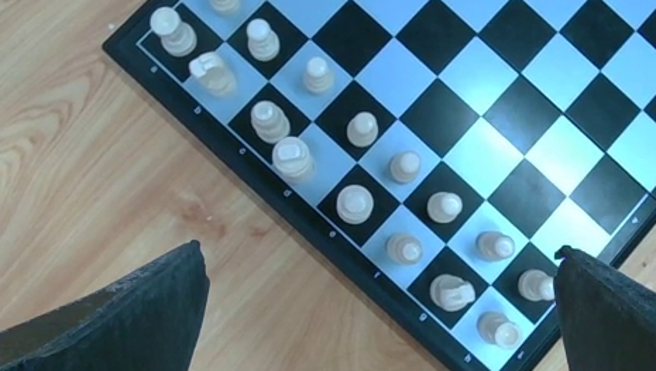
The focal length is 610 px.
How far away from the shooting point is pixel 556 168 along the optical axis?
31.7 cm

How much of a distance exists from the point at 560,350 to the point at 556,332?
0.021 meters

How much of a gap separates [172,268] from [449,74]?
23.1cm

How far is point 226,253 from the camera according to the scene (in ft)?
1.099

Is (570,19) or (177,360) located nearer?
(177,360)

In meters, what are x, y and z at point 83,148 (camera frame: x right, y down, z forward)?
(-0.131, -0.020, 0.342)

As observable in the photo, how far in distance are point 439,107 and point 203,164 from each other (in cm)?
13.1

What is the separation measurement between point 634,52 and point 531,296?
147 mm

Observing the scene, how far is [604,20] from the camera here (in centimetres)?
32.4

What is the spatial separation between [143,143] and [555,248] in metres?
0.229

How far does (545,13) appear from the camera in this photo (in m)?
0.325

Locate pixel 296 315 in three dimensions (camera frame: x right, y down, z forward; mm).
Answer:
(-16, 70, 331)

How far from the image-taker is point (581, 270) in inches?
4.91

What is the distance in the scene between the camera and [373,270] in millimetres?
315

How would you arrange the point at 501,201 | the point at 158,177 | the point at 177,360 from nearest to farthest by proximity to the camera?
1. the point at 177,360
2. the point at 501,201
3. the point at 158,177

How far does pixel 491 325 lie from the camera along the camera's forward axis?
0.299m

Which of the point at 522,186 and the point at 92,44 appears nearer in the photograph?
the point at 522,186

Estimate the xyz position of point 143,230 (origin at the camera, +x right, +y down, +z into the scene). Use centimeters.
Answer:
(-9.8, 2.4, 33.7)

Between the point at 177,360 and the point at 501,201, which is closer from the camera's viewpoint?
the point at 177,360

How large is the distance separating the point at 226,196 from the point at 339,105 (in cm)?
7.9

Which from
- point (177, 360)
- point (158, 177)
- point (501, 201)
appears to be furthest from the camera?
point (158, 177)

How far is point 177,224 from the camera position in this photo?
337mm

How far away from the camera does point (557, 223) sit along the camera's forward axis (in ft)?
1.032
